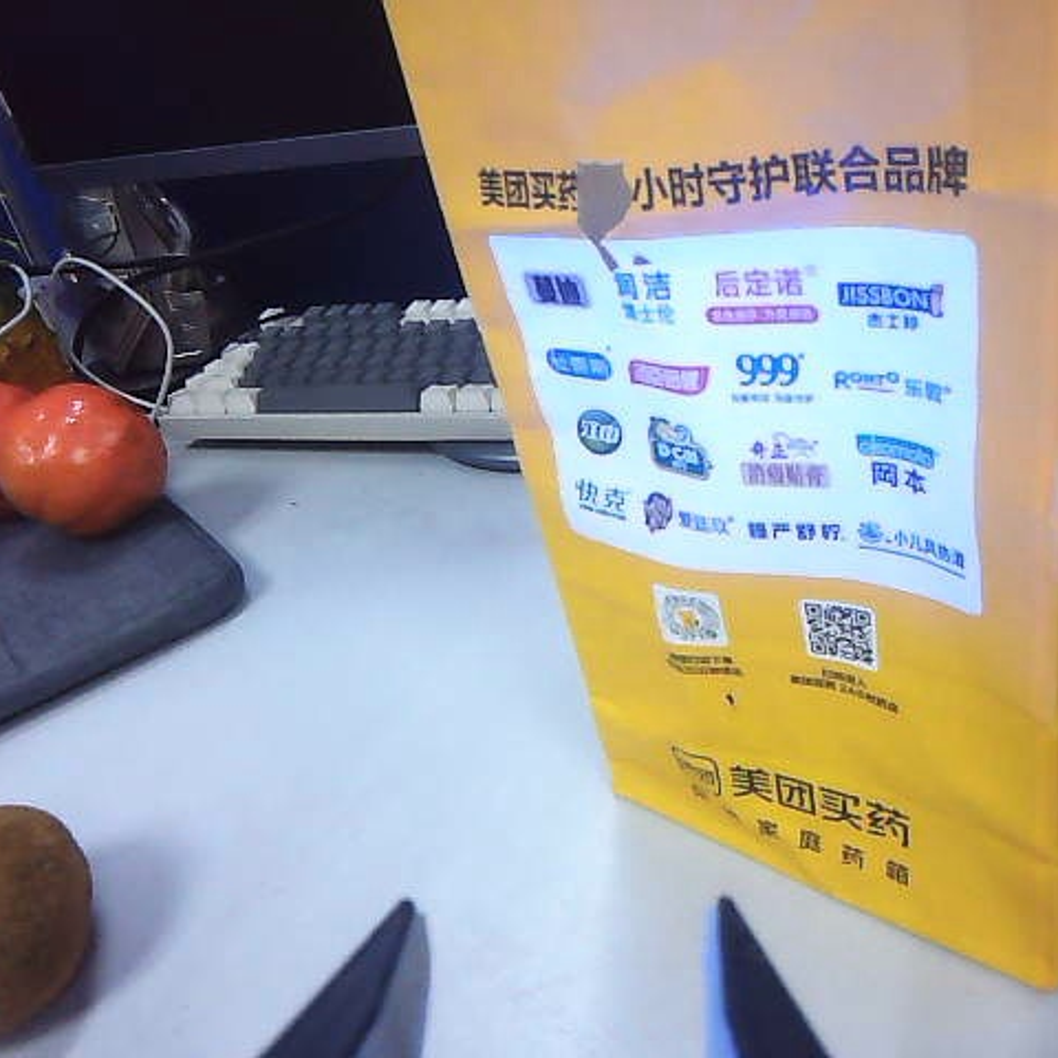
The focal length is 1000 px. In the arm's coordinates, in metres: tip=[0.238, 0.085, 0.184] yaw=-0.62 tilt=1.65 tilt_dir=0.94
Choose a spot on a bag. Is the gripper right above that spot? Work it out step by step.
Bag: at (832, 274)
Where the gripper would land: below the image
Offset right in the image ≈ 0.044 m
Offset up in the image ≈ 0.126 m
Image right, in the arm's axes = (cos(yaw), sin(yaw)) = (cos(-0.62), sin(-0.62)) = (0.814, -0.581)
Image up, in the arm's axes = (-sin(yaw), cos(yaw)) = (0.581, 0.814)
Move = offset right × image right + offset up × image up = 0.044 × (0.814, -0.581) + 0.126 × (0.581, 0.814) = (0.109, 0.077) m
Goal = tip + move = (0.238, 0.085) + (0.109, 0.077) = (0.347, 0.162) m
Distance to move = √(0.109² + 0.077²) = 0.133 m
Lined up (within 0.02 m)? 0.133 ≥ 0.02, so no
